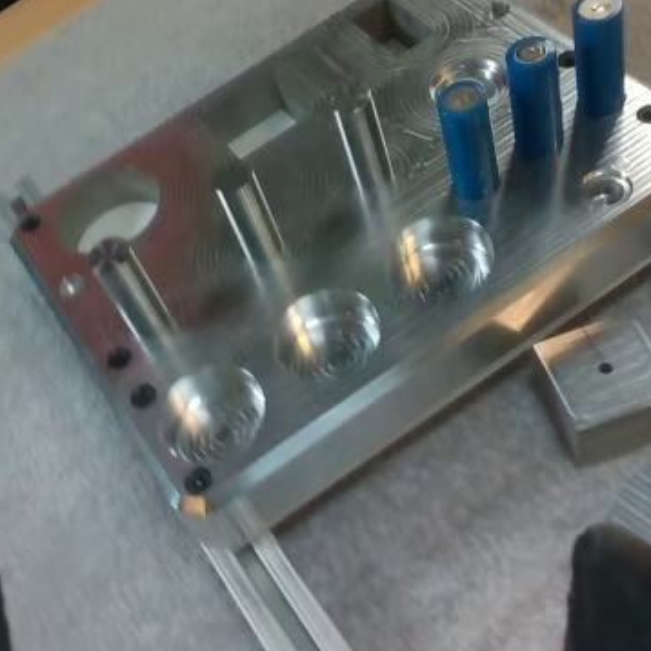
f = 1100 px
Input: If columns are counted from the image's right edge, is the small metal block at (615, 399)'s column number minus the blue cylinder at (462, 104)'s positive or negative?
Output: negative
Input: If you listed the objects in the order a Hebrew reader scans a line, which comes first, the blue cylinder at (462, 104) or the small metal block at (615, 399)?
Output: the small metal block
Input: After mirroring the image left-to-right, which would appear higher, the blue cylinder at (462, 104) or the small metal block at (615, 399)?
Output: the blue cylinder
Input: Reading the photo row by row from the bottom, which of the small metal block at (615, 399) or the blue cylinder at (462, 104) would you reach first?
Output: the small metal block
